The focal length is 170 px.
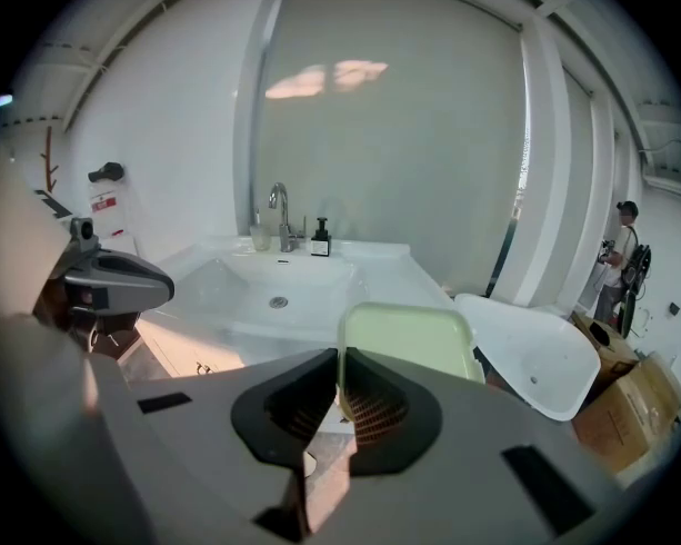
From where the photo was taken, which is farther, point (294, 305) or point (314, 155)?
point (314, 155)

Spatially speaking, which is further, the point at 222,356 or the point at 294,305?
the point at 294,305

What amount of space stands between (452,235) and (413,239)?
0.24 m

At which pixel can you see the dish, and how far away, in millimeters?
[412, 340], 125 millimeters

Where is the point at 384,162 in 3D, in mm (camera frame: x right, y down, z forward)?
(209, -521, 692)

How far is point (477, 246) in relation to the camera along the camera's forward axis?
82.5 cm

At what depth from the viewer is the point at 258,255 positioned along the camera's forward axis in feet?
2.07

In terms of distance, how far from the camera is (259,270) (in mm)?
640

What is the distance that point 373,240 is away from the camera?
33.71 inches

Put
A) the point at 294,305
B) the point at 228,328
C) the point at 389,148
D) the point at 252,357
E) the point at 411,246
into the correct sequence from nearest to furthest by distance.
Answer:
the point at 228,328 < the point at 252,357 < the point at 294,305 < the point at 389,148 < the point at 411,246

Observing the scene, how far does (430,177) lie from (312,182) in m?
0.59

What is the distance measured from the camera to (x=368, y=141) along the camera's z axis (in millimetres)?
654

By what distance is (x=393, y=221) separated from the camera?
0.81 m

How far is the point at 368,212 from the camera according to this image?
0.80m

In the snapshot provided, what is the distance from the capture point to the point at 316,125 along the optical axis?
630 mm

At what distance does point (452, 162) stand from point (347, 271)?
30.48 inches

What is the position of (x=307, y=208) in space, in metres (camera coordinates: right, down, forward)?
(-0.171, -0.324, 0.809)

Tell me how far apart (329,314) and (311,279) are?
0.17 meters
